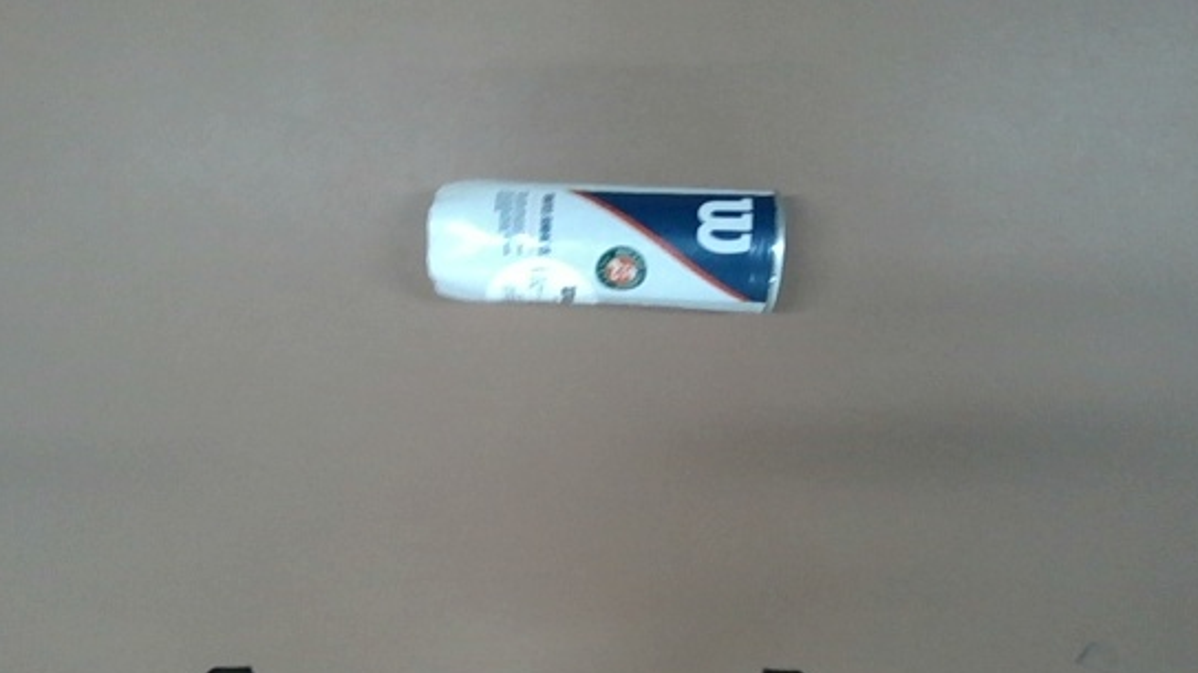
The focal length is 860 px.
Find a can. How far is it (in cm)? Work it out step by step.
Position in the image: (605, 248)
Endpoints: (424, 240), (786, 253)
Size in the image = √((786 - 424)² + (253 - 240)²) = 362 px
Real size ≈ 21.3 cm
Distance from the camera = focal length × real size / size in the image = 860 × 21.3 / 362 = 50.6 cm
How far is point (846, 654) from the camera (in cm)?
61.9
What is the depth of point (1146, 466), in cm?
57.6
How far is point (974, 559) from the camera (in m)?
0.598
